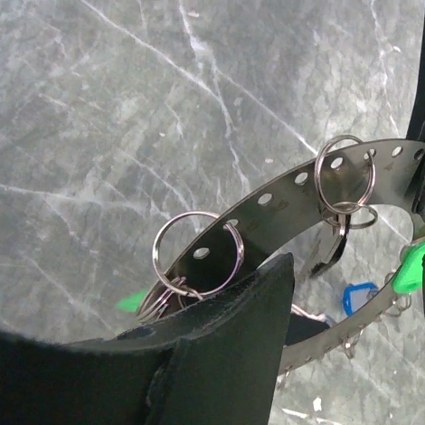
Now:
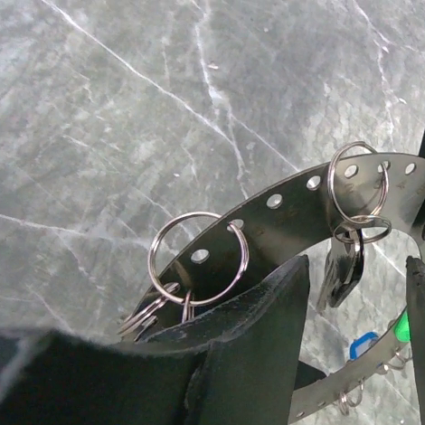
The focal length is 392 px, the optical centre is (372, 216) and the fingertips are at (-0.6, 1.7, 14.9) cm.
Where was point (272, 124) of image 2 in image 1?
[260, 77]
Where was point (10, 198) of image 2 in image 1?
out of view
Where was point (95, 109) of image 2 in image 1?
[70, 65]
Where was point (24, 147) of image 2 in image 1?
out of view
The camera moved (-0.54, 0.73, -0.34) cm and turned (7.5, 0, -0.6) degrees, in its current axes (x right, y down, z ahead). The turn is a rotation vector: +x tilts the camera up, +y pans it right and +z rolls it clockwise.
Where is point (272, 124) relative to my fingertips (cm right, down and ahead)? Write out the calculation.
Same point in image 1: (260, 77)
Lens distortion: small
Without the rotation = (260, 77) rotated by (-7.5, 0, 0.6) degrees = (265, 131)
Parallax in x = 265 - 272 = -7 px, too small to triangulate
Estimated depth ≈ 33.8 cm
Right of the camera = (x - centre x) × depth / focal length = (272 - 372) × 33.8 / 392 = -8.6 cm
Down from the camera = (y - centre y) × depth / focal length = (124 - 216) × 33.8 / 392 = -7.9 cm
From the fingertips = (right, down, depth) - fingertips = (-8.6, -7.9, 33.8) - (-0.6, 1.7, 14.9) = (-8.0, -9.6, 18.9) cm
Between the fingers? no
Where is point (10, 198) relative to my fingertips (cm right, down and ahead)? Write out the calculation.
Same point in image 1: out of view, so can't triangulate
Estimated depth ≈ 23.8 cm
Right of the camera ≈ -22.3 cm
Down from the camera ≈ -1.1 cm
From the fingertips = (right, down, depth) - fingertips = (-22.3, -1.1, 23.8) - (-0.6, 1.7, 14.9) = (-21.7, -2.8, 8.9) cm
Between the fingers? no
